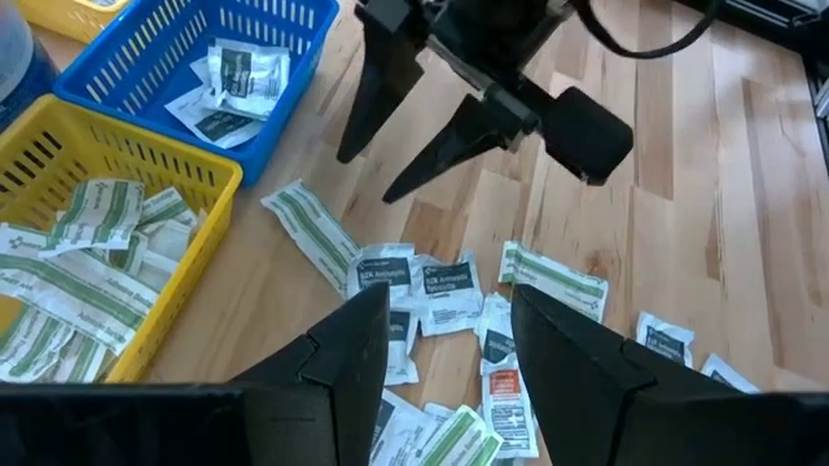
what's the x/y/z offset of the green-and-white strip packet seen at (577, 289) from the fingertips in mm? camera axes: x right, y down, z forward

109, 21, 203

